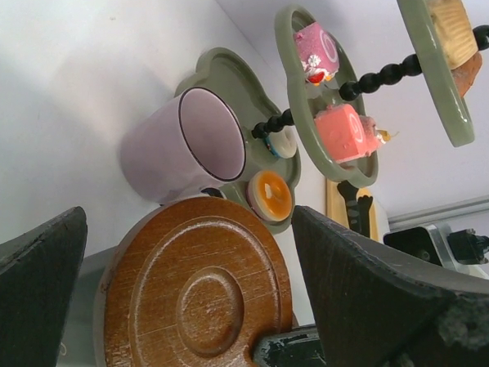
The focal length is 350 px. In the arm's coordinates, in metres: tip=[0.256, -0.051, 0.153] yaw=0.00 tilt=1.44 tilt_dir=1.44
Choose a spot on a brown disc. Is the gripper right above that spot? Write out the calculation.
Brown disc: at (192, 299)
Spot straight below the gripper: (153, 226)
Error right in the image ~ 0.027 m
Error up in the image ~ -0.029 m
Image right, in the arm's axes = (cos(yaw), sin(yaw)) = (cos(0.00), sin(0.00)) = (1.000, 0.000)
Image up, in the arm's axes = (-sin(yaw), cos(yaw)) = (0.000, 1.000)
Move = error right * image right + error up * image up = 0.027 * (1.000, 0.000) + (-0.029) * (0.000, 1.000) = (0.027, -0.029) m
New position = tip + move = (0.256, -0.051) + (0.027, -0.029) = (0.283, -0.080) m
Distance to move = sqrt(0.027**2 + (-0.029)**2) = 0.040 m
Lined up (within 0.02 m)? 0.040 >= 0.02, so no
